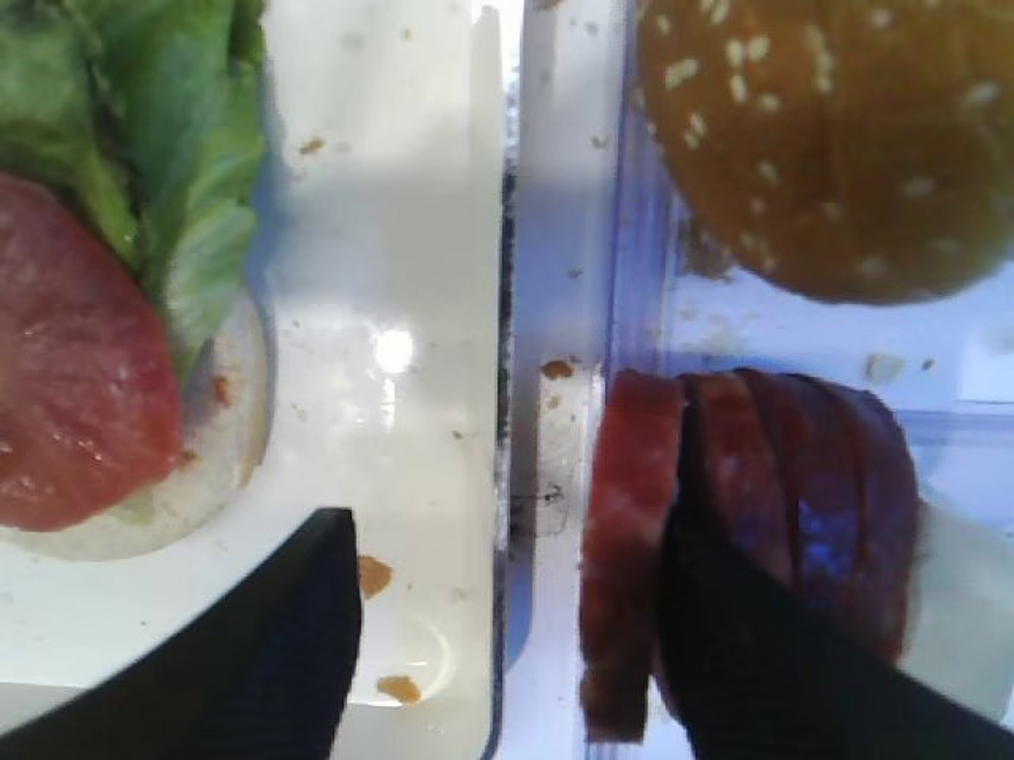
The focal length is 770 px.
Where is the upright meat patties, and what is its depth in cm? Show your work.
Position in the image: (632, 540)
Opposite edges: (584, 552), (657, 562)
Apparent size = √((657 − 584)² + (562 − 552)²) = 74 px
Actual size ≈ 1.1 cm
Distance = focal length × actual size ÷ apparent size = 770 × 1.1 ÷ 74 = 11.4 cm
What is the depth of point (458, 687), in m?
0.195
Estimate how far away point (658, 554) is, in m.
0.112
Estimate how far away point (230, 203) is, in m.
0.144
